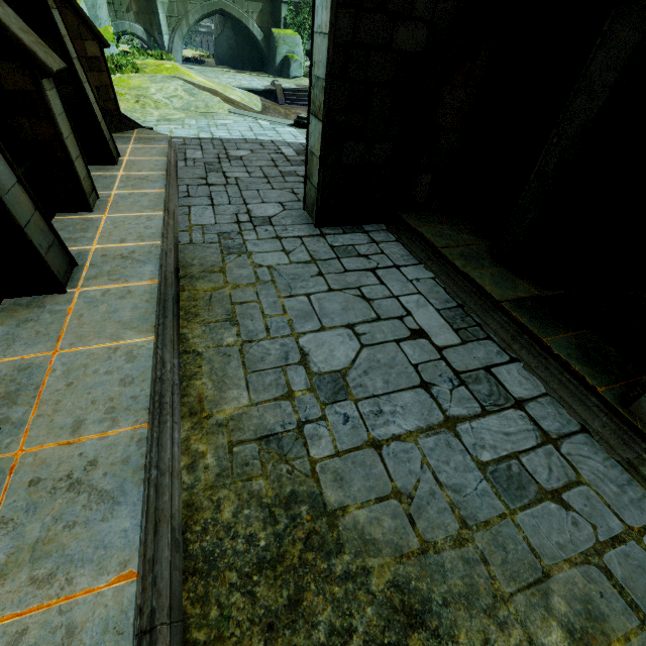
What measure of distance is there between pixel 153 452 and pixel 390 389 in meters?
2.46

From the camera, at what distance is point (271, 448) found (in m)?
3.09

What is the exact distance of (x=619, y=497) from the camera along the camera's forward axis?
3025 mm

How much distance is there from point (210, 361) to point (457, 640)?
3.25m

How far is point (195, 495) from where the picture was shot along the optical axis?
2.73 m

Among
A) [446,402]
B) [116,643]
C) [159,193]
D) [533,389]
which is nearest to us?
[116,643]

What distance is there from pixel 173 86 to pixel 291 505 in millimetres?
18740

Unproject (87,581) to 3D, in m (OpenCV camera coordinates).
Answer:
(-1.49, 1.63, 2.04)

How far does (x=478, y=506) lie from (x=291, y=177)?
336 inches

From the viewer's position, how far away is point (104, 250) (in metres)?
4.84

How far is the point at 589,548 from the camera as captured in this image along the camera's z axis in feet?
8.81

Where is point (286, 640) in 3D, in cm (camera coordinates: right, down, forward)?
(-24, 209, 212)

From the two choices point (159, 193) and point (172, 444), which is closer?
point (172, 444)

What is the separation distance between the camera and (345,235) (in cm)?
655

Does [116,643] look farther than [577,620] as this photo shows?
No

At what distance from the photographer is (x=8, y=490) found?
238cm

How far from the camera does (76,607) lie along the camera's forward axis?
1.95 meters

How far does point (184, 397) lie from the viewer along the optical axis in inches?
135

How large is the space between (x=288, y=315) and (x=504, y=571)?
136 inches

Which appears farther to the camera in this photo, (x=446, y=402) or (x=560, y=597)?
(x=446, y=402)

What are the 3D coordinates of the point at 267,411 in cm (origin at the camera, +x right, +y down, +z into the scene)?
(-58, 93, 339)

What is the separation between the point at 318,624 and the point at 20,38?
282 inches

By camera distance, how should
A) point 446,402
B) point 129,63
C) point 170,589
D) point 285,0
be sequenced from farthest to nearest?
point 285,0, point 129,63, point 446,402, point 170,589
